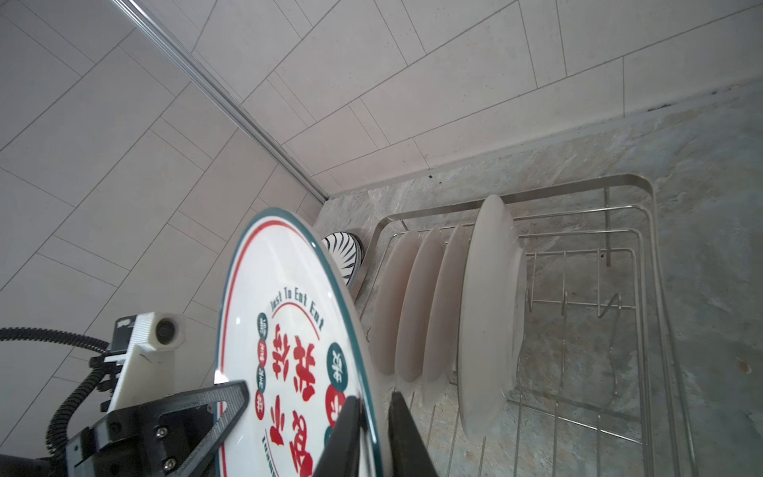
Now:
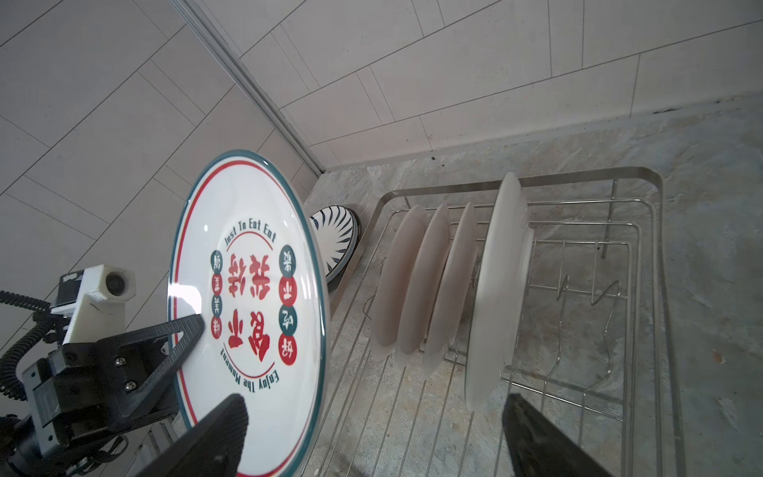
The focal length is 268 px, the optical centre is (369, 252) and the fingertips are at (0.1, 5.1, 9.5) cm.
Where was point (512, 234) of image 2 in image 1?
[495, 259]
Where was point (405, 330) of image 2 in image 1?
[405, 357]
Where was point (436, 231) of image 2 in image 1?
[428, 254]
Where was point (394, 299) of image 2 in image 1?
[389, 328]
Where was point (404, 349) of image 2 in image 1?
[405, 378]
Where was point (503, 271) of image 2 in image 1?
[488, 298]
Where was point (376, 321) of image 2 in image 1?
[376, 348]
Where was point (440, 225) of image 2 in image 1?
[431, 248]
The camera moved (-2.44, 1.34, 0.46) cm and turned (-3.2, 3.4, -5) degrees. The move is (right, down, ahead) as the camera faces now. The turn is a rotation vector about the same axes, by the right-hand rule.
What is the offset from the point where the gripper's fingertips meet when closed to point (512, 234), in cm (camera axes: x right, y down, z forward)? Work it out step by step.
In image 1: (495, 259)
Lens distortion: small
Without the rotation = (495, 259) rotated by (3.2, -3.4, 5) degrees = (476, 254)
Parallax in x = 476 - 512 = -36 px
Pixels from centre = 476 - 369 = 107 px
Depth = (focal length × move right - pixels from centre × move ahead) / parallax = (268 × (-2.44) - 107 × 0.46) / (-36) = (-653.92 - 49.22) / (-36) = -703.14 / (-36) = 19.5 cm
Right of the camera = (x - centre x) × depth / focal length = (512 - 369) × 19.5 / 268 = 10.4 cm
Down from the camera = (y - centre y) × depth / focal length = (234 - 252) × 19.5 / 268 = -1.3 cm
From the fingertips = (right, down, depth) - fingertips = (10.4, -1.3, 19.5) - (0.1, 5.1, 9.5) = (10.3, -6.4, 10.0) cm
Between the fingers? no
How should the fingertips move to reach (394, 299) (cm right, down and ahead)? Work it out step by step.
In image 1: (389, 328)
Lens distortion: small
Without the rotation = (389, 328) rotated by (3.2, -3.4, 5) degrees = (367, 313)
Parallax in x = 367 - 394 = -27 px
Pixels from centre = 367 - 369 = -2 px
Depth = (focal length × move right - pixels from centre × move ahead) / parallax = (268 × (-2.44) - (-2) × 0.46) / (-27) = (-653.92 - (-0.92)) / (-27) = -653 / (-27) = 24.2 cm
Right of the camera ≈ 2.3 cm
Down from the camera ≈ 3.9 cm
From the fingertips = (right, down, depth) - fingertips = (2.3, 3.9, 24.2) - (0.1, 5.1, 9.5) = (2.2, -1.2, 14.7) cm
Between the fingers? no
